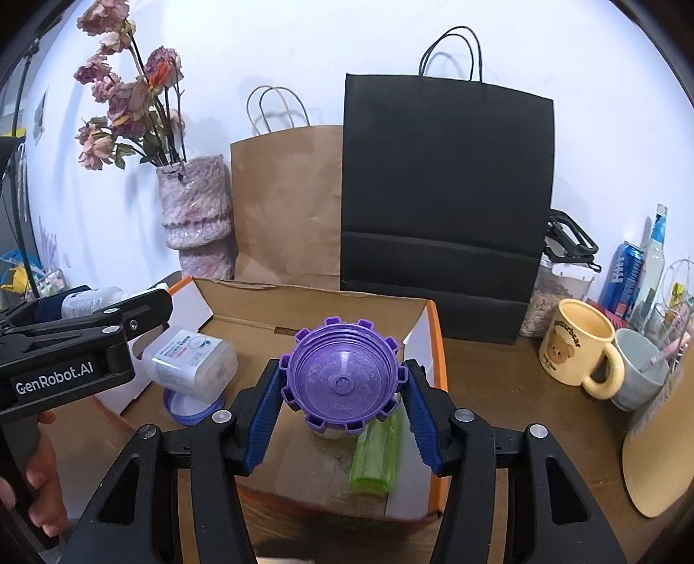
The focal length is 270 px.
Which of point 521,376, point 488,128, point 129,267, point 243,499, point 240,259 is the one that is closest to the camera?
point 243,499

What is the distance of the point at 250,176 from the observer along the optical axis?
373mm

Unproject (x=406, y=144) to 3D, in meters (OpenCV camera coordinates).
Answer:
(0.069, -0.164, 0.252)

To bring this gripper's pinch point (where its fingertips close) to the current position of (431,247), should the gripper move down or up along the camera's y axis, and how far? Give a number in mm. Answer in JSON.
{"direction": "up", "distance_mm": 91}

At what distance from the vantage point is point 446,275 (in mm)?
302

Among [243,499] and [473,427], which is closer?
[473,427]

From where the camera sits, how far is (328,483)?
0.17 metres

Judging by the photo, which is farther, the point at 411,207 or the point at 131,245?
the point at 131,245

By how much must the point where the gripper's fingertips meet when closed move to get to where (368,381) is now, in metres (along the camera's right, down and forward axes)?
(0.010, 0.000, -0.021)

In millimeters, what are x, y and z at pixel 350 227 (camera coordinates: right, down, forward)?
(9, -79, 311)

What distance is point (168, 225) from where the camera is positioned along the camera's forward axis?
0.36 metres

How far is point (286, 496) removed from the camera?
0.16 meters

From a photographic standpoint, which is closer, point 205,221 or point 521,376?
point 521,376

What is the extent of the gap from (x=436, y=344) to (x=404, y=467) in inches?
4.11

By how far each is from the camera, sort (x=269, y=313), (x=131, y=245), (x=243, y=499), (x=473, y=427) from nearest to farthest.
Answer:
(x=473, y=427), (x=243, y=499), (x=269, y=313), (x=131, y=245)

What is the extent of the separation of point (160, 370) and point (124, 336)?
0.17 metres

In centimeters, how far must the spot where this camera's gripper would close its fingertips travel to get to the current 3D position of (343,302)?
17.7

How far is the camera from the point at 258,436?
72 mm

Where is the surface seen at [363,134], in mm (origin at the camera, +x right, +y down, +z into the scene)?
(22, -179, 259)

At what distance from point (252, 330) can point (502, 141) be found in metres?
0.39

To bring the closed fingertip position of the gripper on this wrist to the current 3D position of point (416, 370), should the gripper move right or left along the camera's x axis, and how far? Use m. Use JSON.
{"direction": "right", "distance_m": 0.029}

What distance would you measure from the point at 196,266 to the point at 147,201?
1.051 feet

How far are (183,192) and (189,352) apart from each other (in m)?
0.27

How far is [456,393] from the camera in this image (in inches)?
9.78

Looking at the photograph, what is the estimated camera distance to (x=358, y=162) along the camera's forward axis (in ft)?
0.90

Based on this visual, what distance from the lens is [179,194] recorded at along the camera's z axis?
337 millimetres

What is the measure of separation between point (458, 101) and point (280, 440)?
0.38 m
